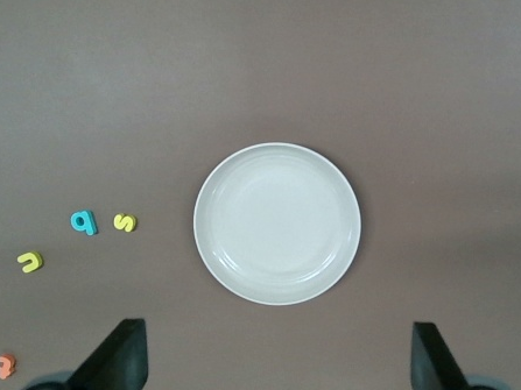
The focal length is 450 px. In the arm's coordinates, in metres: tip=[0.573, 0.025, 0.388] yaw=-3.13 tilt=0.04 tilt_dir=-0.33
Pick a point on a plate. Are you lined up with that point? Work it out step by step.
Plate: at (277, 219)
Spot straight below the gripper: (314, 185)
Error right in the image ≈ -0.045 m
Error up in the image ≈ -0.042 m
Image right, in the arm's axes = (cos(yaw), sin(yaw)) = (cos(-3.13), sin(-3.13)) = (-1.000, -0.012)
Image up, in the arm's axes = (-sin(yaw), cos(yaw)) = (0.012, -1.000)
Move = error right * image right + error up * image up = -0.045 * (-1.000, -0.012) + (-0.042) * (0.012, -1.000) = (0.044, 0.043) m
Goal = tip + move = (0.573, 0.025) + (0.044, 0.043) = (0.617, 0.068) m
Length of the move = sqrt(0.044^2 + 0.043^2) = 0.062 m
Lined up (within 0.02 m)? 0.062 >= 0.02, so no
